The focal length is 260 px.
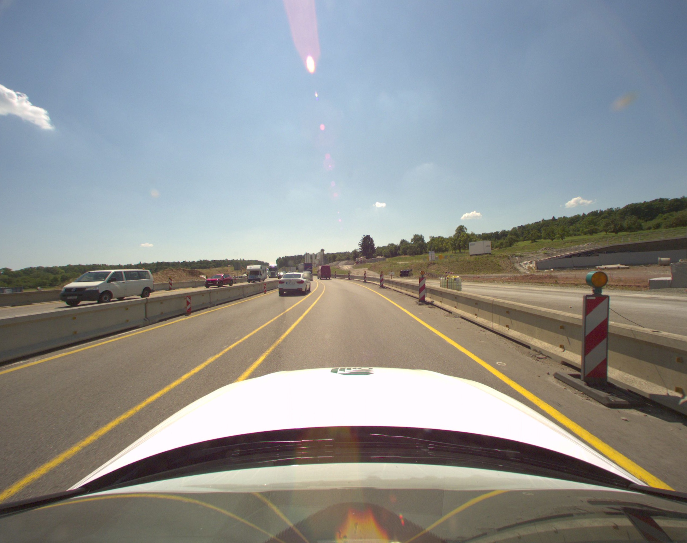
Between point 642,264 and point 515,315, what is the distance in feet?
195

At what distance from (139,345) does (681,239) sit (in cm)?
6836

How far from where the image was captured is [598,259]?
46.1m

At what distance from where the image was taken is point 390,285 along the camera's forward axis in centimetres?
2193

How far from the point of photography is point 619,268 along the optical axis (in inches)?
1586

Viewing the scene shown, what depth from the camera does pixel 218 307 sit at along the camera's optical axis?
11110 millimetres

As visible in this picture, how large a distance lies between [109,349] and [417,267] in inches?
2502

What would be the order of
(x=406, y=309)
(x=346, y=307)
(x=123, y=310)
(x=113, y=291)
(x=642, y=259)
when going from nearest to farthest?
(x=123, y=310)
(x=406, y=309)
(x=346, y=307)
(x=113, y=291)
(x=642, y=259)

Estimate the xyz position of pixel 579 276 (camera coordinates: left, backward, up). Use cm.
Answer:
(-2928, -3251, -88)

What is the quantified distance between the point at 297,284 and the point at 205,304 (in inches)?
225

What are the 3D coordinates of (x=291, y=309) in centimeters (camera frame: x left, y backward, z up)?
(224, -1020, -154)

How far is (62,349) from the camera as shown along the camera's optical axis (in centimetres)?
522

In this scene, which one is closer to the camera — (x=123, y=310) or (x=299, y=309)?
(x=123, y=310)

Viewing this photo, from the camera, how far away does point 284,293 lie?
59.1 ft

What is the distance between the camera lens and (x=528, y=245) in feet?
243

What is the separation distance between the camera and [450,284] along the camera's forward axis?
17.5 m

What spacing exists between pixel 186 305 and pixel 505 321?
1036cm

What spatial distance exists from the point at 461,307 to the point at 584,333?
202 inches

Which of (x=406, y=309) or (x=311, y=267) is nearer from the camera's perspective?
(x=406, y=309)

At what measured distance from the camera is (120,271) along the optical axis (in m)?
15.7

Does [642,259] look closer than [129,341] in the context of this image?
No

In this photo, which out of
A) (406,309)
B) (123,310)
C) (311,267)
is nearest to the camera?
(123,310)

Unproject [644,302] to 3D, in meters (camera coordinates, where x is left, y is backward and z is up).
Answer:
(-14.03, -12.18, -1.51)
